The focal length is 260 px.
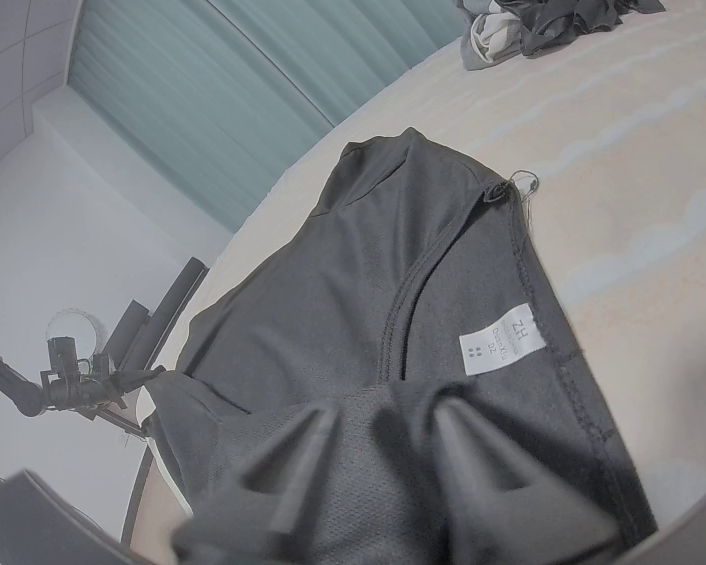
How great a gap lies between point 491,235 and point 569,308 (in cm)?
5.5

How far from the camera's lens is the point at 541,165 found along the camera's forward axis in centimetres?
11.9

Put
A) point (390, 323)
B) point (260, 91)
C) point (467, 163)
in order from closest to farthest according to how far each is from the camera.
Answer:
point (390, 323) → point (467, 163) → point (260, 91)

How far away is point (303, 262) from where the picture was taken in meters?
0.27

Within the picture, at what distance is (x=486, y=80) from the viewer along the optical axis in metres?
0.25

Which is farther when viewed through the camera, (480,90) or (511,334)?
(480,90)

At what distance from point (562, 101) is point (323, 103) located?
64.79 inches

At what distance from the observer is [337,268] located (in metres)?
0.21

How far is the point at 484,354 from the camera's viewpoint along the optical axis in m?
0.09

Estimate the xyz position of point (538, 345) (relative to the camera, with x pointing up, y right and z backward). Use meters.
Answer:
(-0.023, 0.063, -0.075)

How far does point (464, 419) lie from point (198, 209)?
2715mm

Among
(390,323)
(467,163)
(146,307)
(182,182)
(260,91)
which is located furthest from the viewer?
(182,182)

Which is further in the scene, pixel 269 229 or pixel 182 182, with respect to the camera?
pixel 182 182

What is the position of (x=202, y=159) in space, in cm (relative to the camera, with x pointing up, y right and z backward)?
(101.2, -129.5, -189.4)

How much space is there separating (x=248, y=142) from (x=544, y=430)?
2170mm

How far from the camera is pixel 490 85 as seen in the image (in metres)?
0.23

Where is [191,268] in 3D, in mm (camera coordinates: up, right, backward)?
(111, -1441, -2116)

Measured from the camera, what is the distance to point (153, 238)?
1954mm

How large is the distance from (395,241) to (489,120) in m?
0.15

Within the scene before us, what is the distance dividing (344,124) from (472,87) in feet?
2.78

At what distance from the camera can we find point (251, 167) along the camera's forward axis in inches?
75.50

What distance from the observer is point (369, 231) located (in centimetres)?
21.0
